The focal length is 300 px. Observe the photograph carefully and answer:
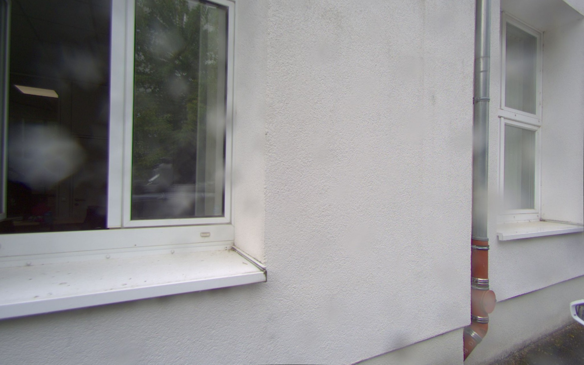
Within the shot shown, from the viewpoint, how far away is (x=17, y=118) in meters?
6.70

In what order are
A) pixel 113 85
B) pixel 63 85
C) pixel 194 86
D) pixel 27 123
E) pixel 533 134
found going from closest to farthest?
pixel 113 85 < pixel 194 86 < pixel 533 134 < pixel 63 85 < pixel 27 123

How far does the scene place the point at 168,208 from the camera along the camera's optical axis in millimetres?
5536

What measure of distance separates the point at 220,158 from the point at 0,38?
4.39 ft

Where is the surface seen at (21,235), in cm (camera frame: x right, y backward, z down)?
(-322, -353, 57)

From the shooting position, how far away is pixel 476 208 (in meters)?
2.22

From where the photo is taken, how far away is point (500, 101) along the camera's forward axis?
3.85 meters

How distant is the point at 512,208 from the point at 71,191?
6676 millimetres

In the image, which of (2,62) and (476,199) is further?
(476,199)

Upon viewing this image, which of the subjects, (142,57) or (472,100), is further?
(472,100)

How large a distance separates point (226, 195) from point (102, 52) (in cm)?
83

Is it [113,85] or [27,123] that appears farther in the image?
[27,123]

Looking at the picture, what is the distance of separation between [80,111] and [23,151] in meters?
3.03

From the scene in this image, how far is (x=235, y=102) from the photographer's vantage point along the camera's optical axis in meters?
1.48

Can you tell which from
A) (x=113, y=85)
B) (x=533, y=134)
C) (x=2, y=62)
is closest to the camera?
(x=113, y=85)

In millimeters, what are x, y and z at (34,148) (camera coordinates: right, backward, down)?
(-6126, -7055, -826)

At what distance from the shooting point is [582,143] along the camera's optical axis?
135 inches

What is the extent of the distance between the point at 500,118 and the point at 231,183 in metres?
3.22

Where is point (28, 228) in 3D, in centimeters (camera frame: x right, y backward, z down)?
(-317, -356, 50)

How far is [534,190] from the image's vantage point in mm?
3728

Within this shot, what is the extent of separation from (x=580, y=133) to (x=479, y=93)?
2.30 meters

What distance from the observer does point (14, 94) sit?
6129mm

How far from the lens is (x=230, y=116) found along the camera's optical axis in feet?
4.97
